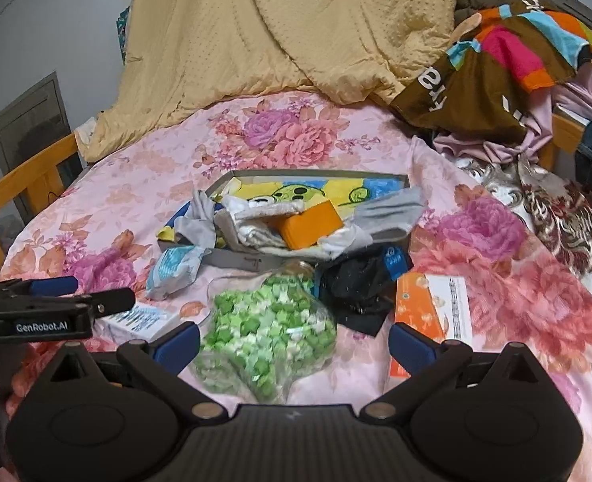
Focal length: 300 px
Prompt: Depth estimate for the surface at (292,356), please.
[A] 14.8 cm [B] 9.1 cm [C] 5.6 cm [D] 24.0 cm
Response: [D]

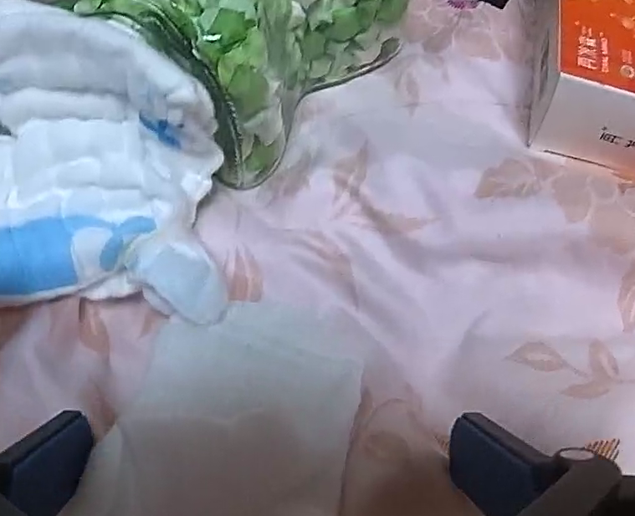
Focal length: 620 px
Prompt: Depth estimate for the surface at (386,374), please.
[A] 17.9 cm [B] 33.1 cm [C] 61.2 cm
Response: [A]

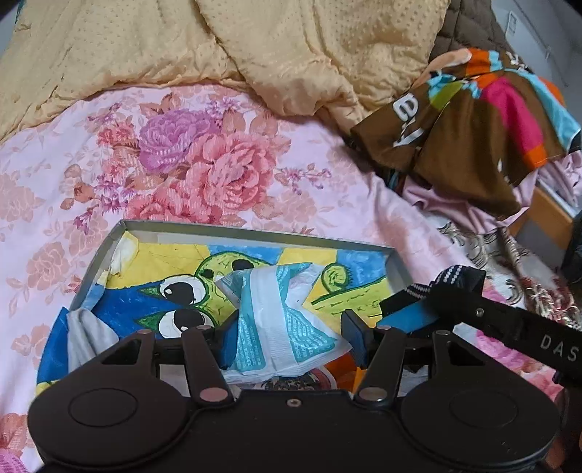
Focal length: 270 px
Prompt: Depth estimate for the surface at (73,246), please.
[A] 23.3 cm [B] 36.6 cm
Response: [A]

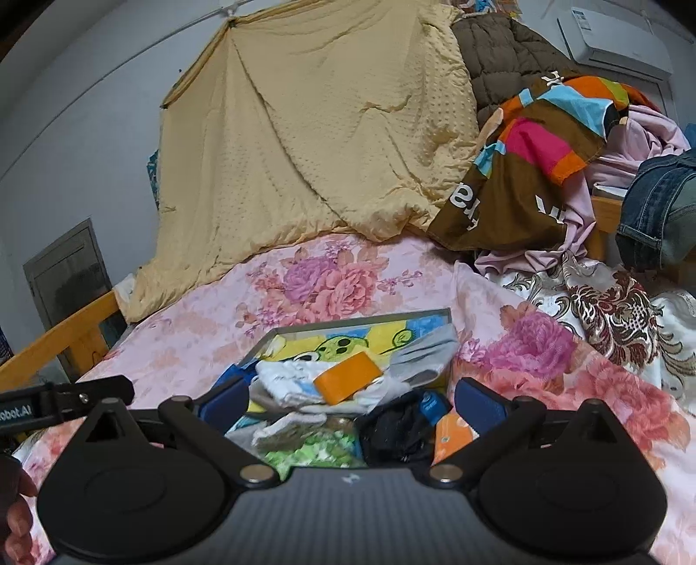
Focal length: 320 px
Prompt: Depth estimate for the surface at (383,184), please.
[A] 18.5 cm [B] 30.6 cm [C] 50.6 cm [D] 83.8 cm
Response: [D]

